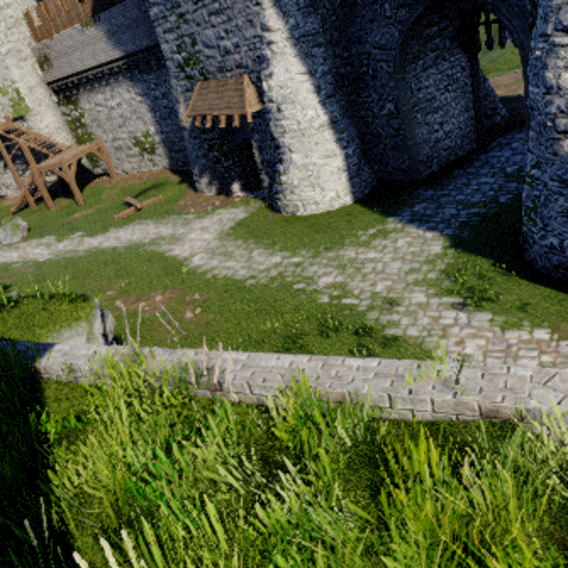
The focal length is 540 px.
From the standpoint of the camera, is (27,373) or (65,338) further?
(65,338)

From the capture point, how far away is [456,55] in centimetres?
2266

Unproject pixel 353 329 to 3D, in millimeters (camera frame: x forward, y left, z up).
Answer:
(14963, -1774, -1248)

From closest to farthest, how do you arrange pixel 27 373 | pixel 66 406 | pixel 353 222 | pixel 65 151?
pixel 66 406, pixel 27 373, pixel 353 222, pixel 65 151

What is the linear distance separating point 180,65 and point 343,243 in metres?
13.7

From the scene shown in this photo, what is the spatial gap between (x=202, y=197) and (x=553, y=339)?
67.9 feet

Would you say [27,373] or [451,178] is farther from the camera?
[451,178]

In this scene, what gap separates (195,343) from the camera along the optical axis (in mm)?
16381

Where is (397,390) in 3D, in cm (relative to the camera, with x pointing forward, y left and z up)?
(513, -100, -98)

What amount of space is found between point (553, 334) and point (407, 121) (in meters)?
11.6

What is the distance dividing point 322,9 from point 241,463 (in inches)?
807

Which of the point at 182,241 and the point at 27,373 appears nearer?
the point at 27,373

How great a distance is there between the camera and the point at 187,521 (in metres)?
3.85

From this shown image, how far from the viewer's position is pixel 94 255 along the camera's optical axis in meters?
26.3

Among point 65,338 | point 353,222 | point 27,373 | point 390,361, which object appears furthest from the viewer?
point 353,222

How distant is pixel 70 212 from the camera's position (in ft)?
113

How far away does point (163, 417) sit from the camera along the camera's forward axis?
203 inches

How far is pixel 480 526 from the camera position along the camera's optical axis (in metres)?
3.57

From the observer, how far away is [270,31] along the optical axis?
67.0 feet

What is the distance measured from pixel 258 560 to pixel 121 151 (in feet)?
125

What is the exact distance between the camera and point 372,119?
917 inches

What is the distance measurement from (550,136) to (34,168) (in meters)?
31.5

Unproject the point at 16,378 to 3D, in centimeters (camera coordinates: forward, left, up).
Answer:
(694, 366, -130)
